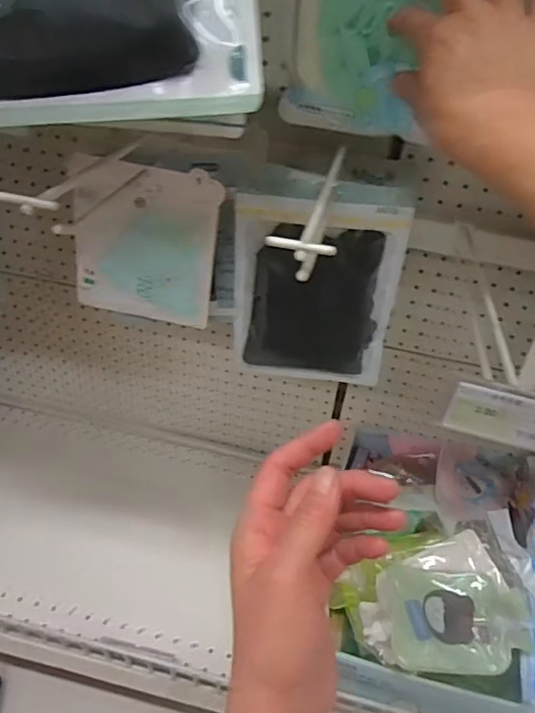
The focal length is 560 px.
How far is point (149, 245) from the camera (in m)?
0.58
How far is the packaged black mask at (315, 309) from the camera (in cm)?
62.4
